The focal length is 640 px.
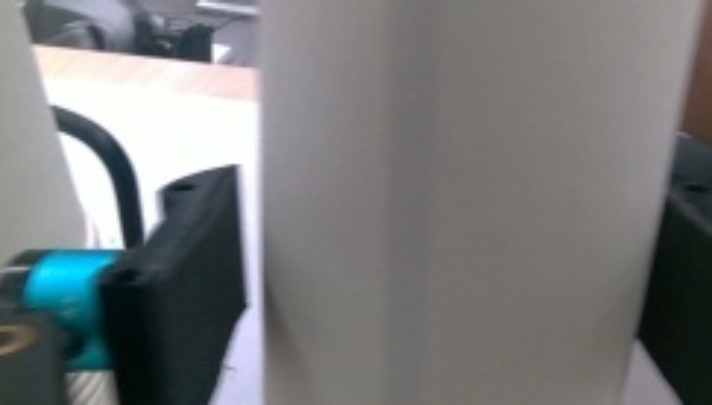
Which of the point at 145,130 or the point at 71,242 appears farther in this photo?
the point at 145,130

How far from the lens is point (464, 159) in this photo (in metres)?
0.077

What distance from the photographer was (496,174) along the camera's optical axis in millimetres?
78

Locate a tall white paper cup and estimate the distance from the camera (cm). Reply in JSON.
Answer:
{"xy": [470, 148], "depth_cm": 7.7}

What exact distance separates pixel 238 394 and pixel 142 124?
0.276 m

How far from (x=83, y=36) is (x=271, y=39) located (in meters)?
1.923

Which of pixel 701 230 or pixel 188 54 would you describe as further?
pixel 188 54

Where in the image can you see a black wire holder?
(112, 168)

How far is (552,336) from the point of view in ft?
0.278

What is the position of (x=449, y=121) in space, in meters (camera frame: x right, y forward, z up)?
(0.011, 0.076, 0.010)

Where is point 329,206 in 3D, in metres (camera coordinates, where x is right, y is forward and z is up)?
(-0.003, 0.085, -0.001)

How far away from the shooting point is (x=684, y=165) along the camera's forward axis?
35.3 cm

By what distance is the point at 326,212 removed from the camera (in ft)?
0.280

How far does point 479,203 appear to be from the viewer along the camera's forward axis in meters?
0.079

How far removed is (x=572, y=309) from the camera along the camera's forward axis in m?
0.085

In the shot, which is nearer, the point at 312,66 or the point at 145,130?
the point at 312,66

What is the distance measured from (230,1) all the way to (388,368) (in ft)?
9.359

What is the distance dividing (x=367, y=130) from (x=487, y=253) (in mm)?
22

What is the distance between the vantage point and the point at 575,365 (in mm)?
87
